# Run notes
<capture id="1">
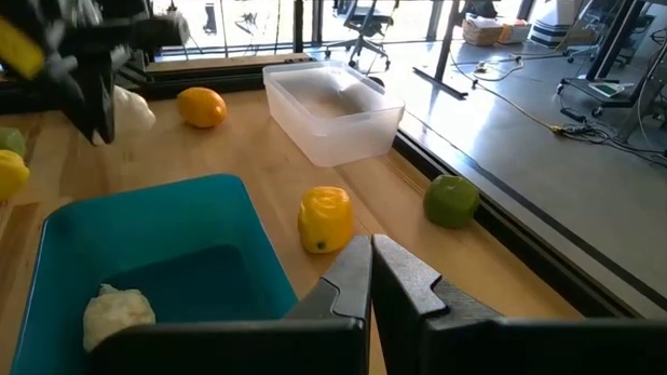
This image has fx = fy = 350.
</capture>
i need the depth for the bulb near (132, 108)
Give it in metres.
0.345
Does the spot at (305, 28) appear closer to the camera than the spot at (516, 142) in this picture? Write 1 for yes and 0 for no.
0
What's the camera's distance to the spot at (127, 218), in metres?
0.253
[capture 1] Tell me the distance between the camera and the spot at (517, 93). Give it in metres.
3.152
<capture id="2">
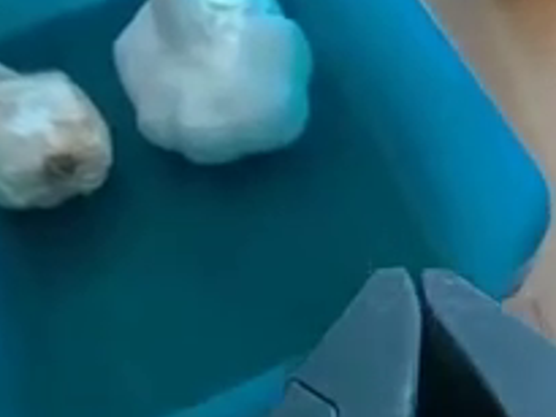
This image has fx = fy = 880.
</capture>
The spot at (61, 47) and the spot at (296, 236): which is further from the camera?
spot at (61, 47)
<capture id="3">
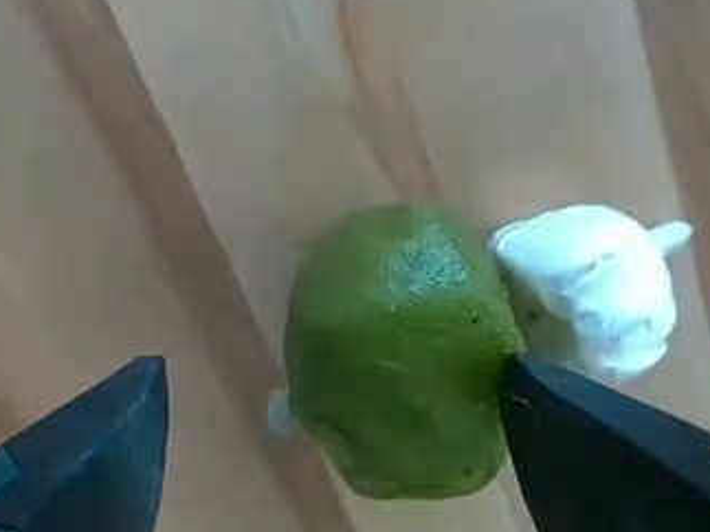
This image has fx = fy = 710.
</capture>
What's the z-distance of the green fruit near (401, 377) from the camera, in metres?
0.110
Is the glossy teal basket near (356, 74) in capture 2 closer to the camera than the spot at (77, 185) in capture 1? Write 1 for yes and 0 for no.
1
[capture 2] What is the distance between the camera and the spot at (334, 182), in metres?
0.257
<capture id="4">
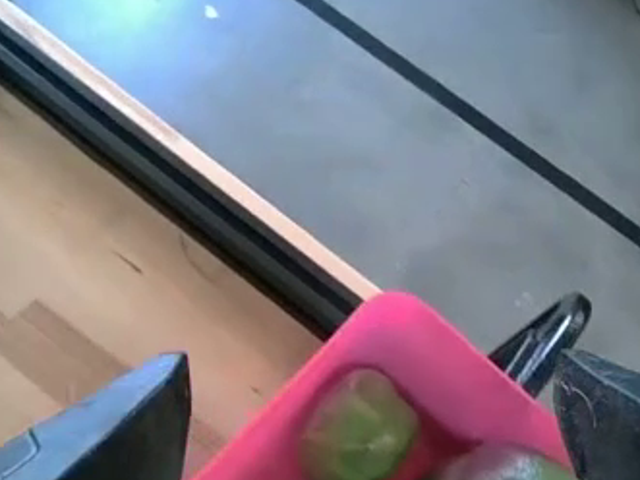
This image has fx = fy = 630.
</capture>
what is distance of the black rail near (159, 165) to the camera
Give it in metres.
0.303
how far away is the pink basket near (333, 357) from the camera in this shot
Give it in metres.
0.232
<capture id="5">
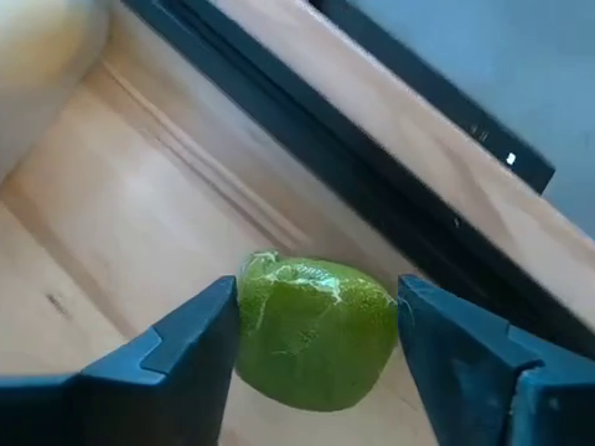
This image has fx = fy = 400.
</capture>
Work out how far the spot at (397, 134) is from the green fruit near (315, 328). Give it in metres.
0.066
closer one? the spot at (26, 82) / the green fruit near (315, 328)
green fruit near (315, 328)
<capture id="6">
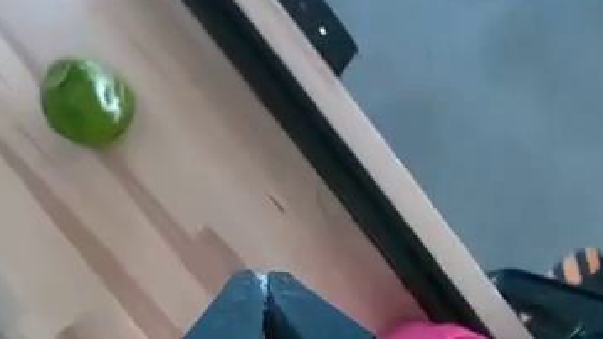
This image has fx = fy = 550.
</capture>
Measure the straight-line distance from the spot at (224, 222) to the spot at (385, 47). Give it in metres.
1.012
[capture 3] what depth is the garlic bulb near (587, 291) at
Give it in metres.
0.124
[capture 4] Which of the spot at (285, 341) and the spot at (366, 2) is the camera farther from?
spot at (366, 2)
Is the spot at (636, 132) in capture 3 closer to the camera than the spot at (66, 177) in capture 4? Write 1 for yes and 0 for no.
1
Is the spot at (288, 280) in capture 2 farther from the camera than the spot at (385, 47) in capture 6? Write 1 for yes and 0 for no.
0
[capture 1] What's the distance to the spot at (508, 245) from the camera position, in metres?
0.321
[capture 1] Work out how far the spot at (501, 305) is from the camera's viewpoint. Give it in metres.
0.270
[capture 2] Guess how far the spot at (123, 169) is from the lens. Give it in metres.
0.266
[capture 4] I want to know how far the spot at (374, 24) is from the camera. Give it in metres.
1.895
